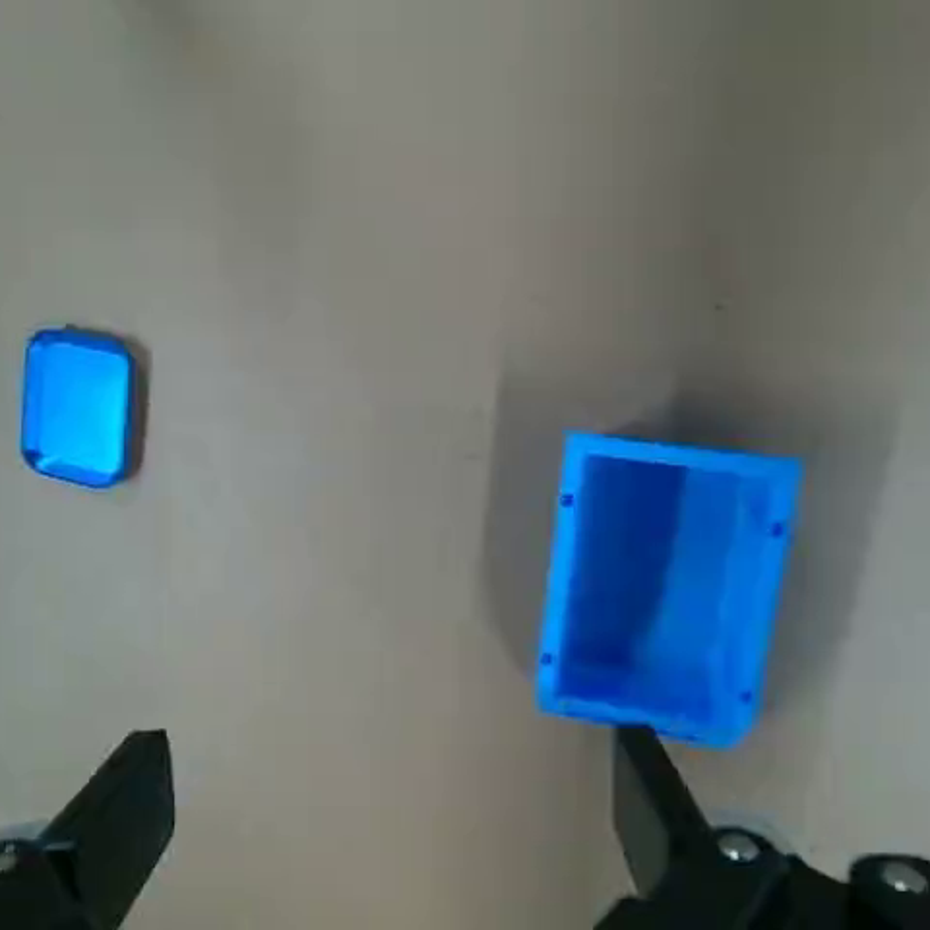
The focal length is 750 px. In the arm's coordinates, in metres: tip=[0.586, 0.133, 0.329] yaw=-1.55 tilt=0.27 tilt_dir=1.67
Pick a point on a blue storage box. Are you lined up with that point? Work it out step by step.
Blue storage box: at (673, 533)
Going straight down, the gripper lands at: (567, 486)
Offset right in the picture ≈ 0.063 m
Offset up in the picture ≈ -0.026 m
Picture right, in the arm's axes = (cos(yaw), sin(yaw)) = (cos(-1.55), sin(-1.55)) = (0.021, -1.000)
Picture up, in the arm's axes = (-sin(yaw), cos(yaw)) = (1.000, 0.021)
Move = offset right · picture right + offset up · picture up = 0.063 · (0.021, -1.000) + (-0.026) · (1.000, 0.021) = (-0.025, -0.064) m
Target = tip + move = (0.586, 0.133) + (-0.025, -0.064) = (0.561, 0.069) m
Distance to move = √((-0.025)² + (-0.064)²) = 0.069 m
Lined up (within 0.02 m)? 0.069 ≥ 0.02, so no
